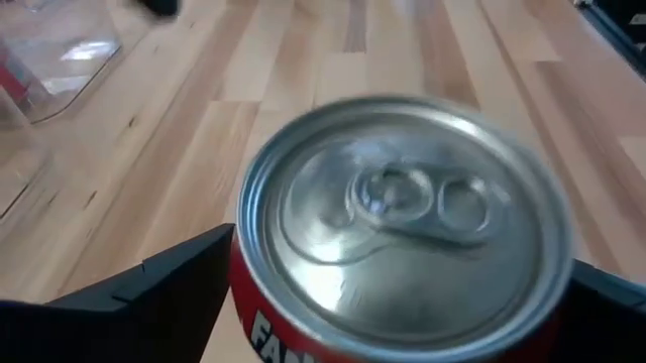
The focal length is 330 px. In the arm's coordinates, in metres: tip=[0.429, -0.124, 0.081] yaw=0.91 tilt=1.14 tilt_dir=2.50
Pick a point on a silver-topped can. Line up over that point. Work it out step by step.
Silver-topped can: at (402, 260)
Spot straight below the gripper: (356, 241)
Offset right in the image: about 0.006 m
Offset up in the image: about -0.032 m
Image right, in the arm's axes = (cos(yaw), sin(yaw)) = (cos(0.91), sin(0.91)) = (0.614, 0.790)
Image up, in the arm's axes = (-sin(yaw), cos(yaw)) = (-0.790, 0.614)
Move = offset right * image right + offset up * image up = 0.006 * (0.614, 0.790) + (-0.032) * (-0.790, 0.614) = (0.029, -0.015) m
New position = tip + move = (0.429, -0.124) + (0.029, -0.015) = (0.458, -0.139) m
Length of the move = sqrt(0.029^2 + (-0.015)^2) = 0.033 m
Already lined up (within 0.02 m)? 0.033 >= 0.02, so no
